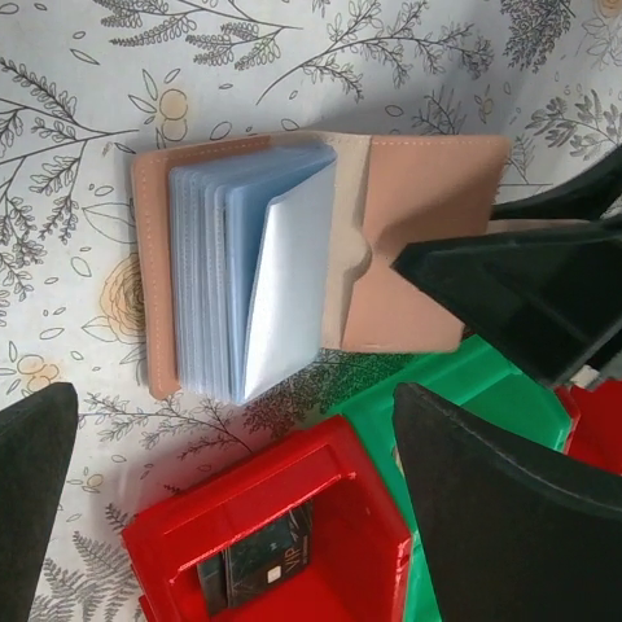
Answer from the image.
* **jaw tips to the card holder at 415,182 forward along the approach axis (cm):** 10
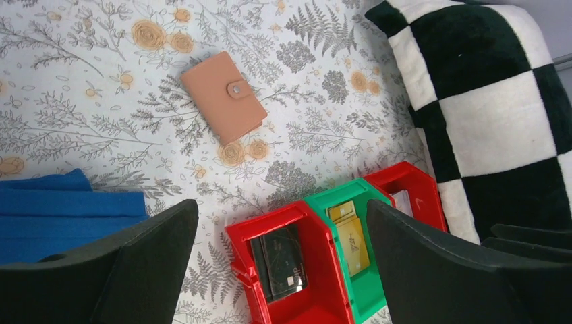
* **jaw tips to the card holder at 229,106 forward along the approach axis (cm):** 22
